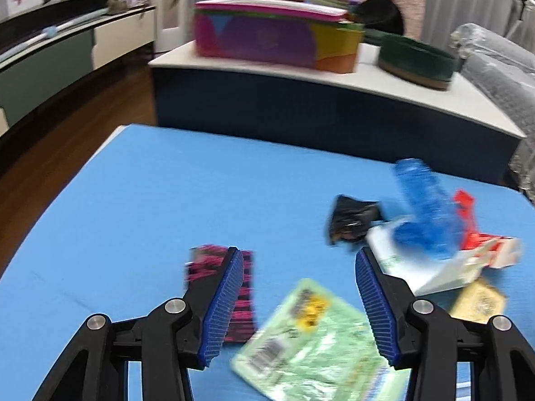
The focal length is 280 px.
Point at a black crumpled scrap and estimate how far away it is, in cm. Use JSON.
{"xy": [350, 221], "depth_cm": 27.1}
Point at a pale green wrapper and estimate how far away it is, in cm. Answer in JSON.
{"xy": [323, 359], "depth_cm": 17.7}
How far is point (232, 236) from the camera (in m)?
0.26
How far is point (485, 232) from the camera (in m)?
0.31
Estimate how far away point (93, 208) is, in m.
0.25
